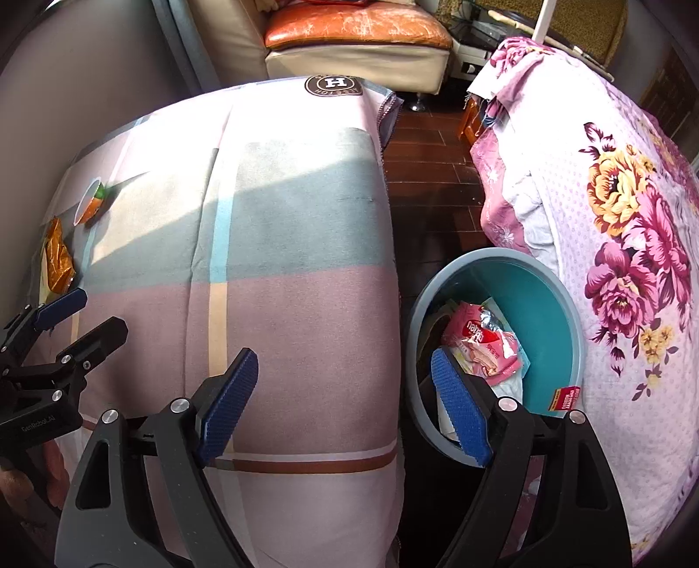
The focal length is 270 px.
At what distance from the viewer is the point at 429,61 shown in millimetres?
677

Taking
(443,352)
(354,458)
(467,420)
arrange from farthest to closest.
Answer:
1. (354,458)
2. (443,352)
3. (467,420)

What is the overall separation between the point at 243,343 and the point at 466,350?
256mm

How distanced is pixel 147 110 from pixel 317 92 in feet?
2.487

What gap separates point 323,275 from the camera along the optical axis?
0.653 feet

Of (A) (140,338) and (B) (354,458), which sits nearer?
(B) (354,458)

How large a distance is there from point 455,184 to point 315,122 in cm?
72.1

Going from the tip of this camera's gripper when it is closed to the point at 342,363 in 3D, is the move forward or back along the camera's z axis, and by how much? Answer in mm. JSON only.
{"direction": "forward", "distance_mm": 49}

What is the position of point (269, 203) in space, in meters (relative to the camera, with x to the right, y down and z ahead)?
(-0.066, -0.068, 0.221)

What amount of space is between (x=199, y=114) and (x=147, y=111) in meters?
0.639

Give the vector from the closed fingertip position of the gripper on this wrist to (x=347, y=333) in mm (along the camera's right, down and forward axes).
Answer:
(1, 0, 56)

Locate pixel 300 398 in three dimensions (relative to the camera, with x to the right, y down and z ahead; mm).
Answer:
(-30, 80, 171)

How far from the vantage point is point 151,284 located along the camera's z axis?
199 millimetres

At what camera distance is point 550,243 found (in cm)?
35.9

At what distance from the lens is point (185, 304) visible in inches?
7.57

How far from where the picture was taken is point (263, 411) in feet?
0.548

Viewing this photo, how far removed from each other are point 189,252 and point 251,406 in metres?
0.140

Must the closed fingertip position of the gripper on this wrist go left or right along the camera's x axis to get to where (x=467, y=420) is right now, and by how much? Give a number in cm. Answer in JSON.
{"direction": "right", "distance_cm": 4.1}

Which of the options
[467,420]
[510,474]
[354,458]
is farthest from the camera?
[354,458]

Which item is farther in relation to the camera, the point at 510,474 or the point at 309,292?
the point at 309,292

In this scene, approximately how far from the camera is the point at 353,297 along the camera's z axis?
0.632ft

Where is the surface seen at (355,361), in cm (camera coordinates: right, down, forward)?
(0.7, 5.5, 17.9)

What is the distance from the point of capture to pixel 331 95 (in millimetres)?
273

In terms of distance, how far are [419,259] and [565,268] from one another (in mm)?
460

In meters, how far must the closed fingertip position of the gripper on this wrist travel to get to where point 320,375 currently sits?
0.057

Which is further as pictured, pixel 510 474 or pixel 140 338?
pixel 140 338

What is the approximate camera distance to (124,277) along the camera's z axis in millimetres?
202
